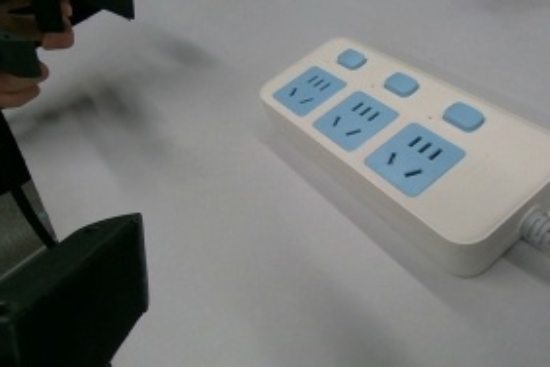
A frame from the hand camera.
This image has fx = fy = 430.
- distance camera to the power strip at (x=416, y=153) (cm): 19.5
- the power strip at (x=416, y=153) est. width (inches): 2.9
